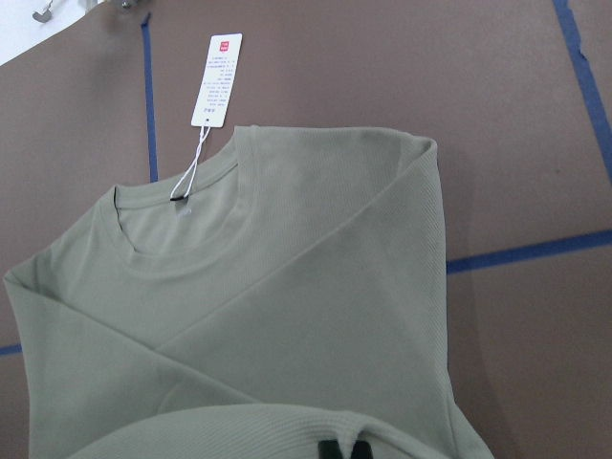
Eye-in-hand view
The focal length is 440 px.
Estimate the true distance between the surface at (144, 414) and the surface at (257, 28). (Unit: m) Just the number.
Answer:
0.393
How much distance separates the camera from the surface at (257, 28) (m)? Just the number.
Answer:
0.449
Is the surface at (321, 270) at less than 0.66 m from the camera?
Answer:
Yes
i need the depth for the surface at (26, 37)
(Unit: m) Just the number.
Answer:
0.797
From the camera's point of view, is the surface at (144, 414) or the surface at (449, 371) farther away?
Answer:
surface at (144, 414)
